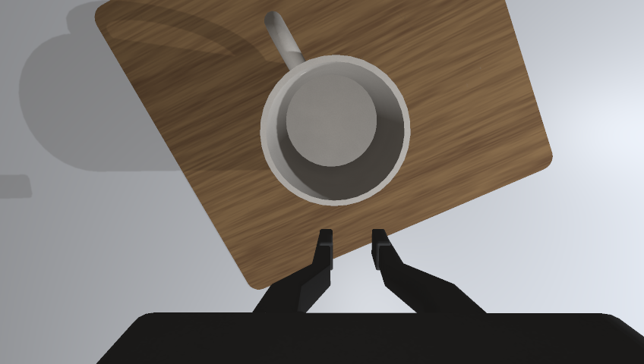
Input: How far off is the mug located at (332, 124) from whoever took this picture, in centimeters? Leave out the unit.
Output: 25.4
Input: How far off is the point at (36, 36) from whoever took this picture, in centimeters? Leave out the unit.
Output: 24.4
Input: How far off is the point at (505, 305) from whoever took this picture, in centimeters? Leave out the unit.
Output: 29.6
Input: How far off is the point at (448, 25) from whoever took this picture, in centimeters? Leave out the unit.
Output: 24.0
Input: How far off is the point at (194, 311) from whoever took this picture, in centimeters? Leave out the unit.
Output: 29.9
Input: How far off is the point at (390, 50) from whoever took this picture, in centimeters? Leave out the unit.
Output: 24.4
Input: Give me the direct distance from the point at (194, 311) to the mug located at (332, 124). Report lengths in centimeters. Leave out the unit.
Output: 20.6
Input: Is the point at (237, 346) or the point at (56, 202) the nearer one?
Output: point at (237, 346)
